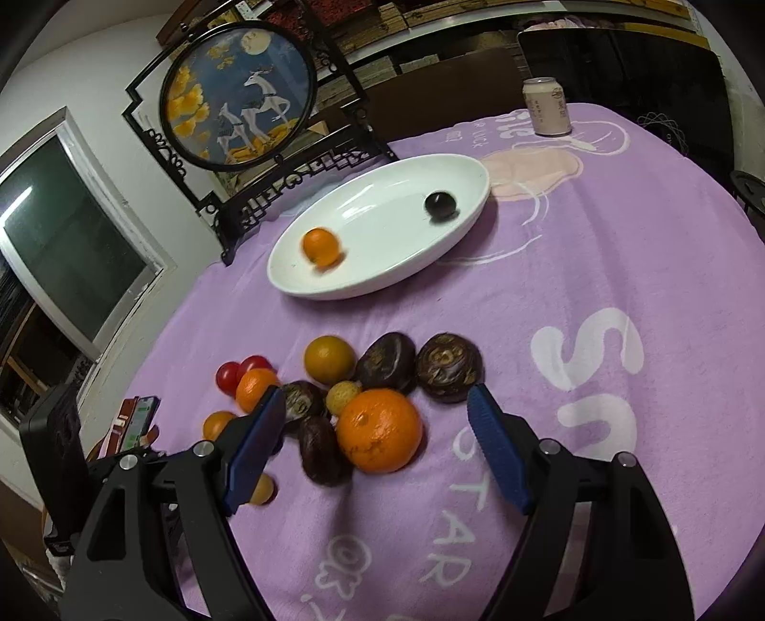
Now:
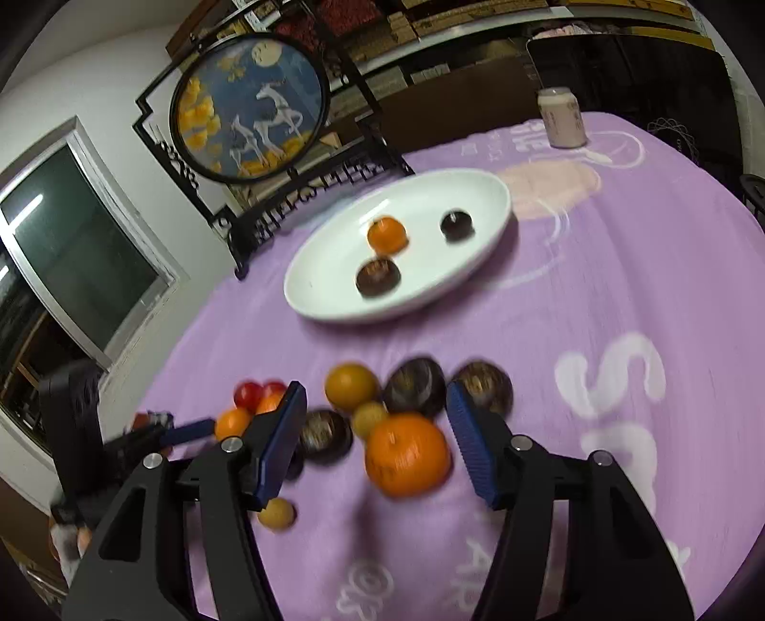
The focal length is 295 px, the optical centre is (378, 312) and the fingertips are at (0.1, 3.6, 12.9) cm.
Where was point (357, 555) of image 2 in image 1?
[335, 529]
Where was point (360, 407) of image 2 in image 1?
[335, 381]
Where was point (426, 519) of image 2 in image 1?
[401, 492]
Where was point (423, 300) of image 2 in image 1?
[401, 277]
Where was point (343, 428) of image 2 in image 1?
[321, 400]
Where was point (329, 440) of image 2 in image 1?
[308, 411]
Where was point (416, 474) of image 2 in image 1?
[389, 449]
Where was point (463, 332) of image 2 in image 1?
[440, 307]
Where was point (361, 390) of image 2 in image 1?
[338, 363]
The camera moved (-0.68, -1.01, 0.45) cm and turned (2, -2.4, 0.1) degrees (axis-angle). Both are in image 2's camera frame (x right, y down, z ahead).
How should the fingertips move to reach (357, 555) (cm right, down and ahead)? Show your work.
Same point in image 1: (335, 529)
Lens distortion: too large to triangulate
Depth by eye ≈ 12.1 cm
Right of the camera ≈ -1.2 cm
Down from the camera ≈ 13.4 cm
Offset = (right, down, depth) - fingertips = (-1.2, 13.4, 12.1) - (0.1, 3.6, 12.9) = (-1.3, 9.8, -0.8) cm
Would closing now pinch that exact spot? no
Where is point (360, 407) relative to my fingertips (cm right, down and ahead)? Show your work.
Same point in image 1: (335, 381)
Lens distortion: too large to triangulate
Depth by eye ≈ 17.7 cm
Right of the camera ≈ -1.2 cm
Down from the camera ≈ 5.9 cm
Offset = (right, down, depth) - fingertips = (-1.2, 5.9, 17.7) - (0.1, 3.6, 12.9) = (-1.3, 2.3, 4.8) cm
Would closing now pinch that exact spot? no
